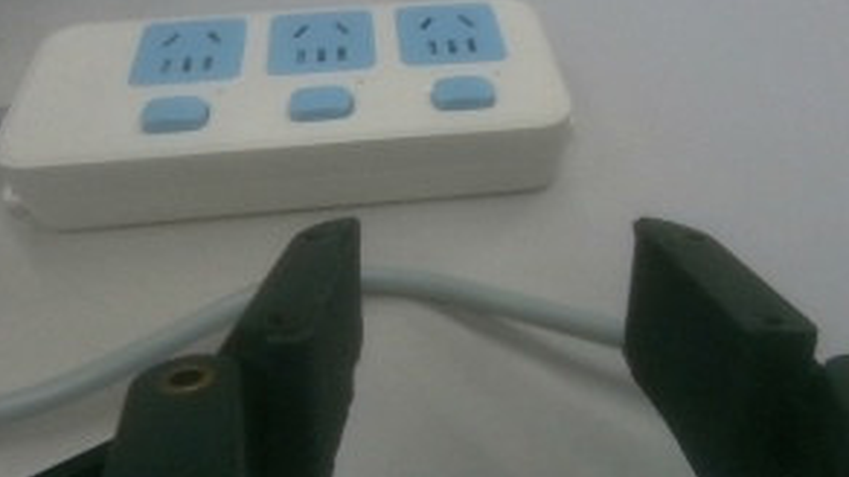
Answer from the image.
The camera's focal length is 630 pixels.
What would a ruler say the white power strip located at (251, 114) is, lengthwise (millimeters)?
162
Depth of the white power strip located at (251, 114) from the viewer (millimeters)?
182
